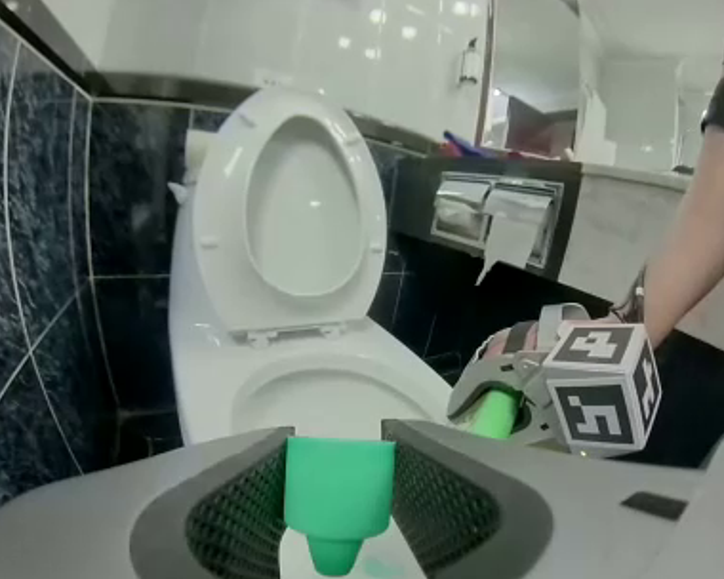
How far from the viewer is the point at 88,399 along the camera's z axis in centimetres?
43.7

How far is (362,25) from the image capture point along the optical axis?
636 millimetres

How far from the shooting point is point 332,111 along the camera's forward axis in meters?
0.491

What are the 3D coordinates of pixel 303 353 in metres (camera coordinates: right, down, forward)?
(-0.100, 0.112, 0.488)

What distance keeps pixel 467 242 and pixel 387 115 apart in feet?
1.489

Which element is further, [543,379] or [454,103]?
[454,103]

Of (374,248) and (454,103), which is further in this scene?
(454,103)

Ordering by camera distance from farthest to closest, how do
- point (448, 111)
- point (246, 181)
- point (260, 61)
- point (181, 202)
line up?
point (448, 111)
point (260, 61)
point (181, 202)
point (246, 181)

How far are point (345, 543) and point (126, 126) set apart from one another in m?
0.766

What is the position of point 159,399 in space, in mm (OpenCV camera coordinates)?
(-587, 327, 699)

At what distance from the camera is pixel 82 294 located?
46.2cm

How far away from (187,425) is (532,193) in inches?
27.61

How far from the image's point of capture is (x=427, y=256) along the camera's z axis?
3.462ft

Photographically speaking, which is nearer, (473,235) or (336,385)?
(336,385)

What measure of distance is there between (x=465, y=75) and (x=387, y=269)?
723 mm

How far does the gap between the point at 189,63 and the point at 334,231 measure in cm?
51.6

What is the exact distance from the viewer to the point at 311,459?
0.090m

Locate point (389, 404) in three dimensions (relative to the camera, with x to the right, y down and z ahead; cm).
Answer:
(5.0, 20.0, 48.3)

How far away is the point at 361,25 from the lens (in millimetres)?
634

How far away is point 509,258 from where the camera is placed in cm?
55.7

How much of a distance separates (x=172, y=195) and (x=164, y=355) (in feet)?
1.405

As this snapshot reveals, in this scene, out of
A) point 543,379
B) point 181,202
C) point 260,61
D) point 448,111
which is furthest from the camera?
point 448,111

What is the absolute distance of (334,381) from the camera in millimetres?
513
